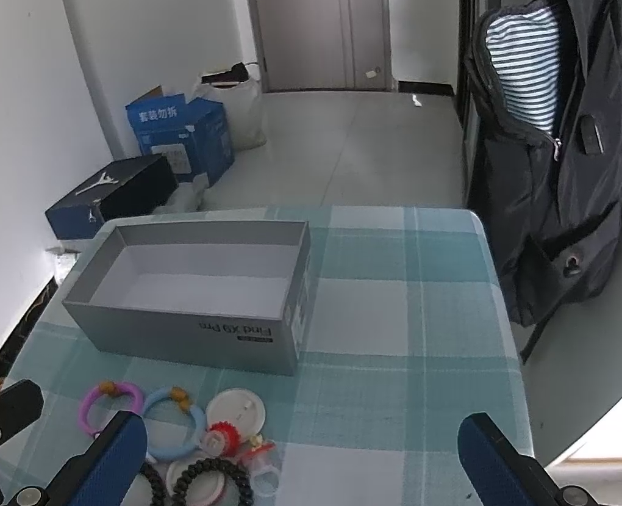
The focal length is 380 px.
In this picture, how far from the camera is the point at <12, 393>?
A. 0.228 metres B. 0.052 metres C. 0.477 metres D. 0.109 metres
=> D.
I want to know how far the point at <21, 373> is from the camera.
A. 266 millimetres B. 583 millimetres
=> A.
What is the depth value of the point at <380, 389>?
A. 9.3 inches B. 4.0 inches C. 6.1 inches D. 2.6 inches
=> A.
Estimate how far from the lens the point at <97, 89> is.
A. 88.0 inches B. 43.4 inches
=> B.
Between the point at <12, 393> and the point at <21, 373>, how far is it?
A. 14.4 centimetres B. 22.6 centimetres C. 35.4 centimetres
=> B.
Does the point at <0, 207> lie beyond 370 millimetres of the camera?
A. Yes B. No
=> A.
